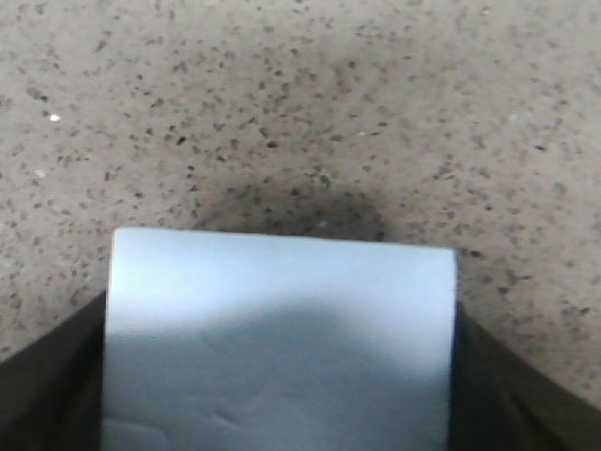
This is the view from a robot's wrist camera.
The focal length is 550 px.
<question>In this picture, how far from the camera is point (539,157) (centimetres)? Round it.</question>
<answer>Maybe 16 cm.</answer>
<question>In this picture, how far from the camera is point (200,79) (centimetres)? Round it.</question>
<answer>Maybe 16 cm.</answer>
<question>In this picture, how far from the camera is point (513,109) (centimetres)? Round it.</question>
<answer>Maybe 16 cm.</answer>
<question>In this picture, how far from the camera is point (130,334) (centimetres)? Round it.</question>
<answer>Maybe 9 cm.</answer>
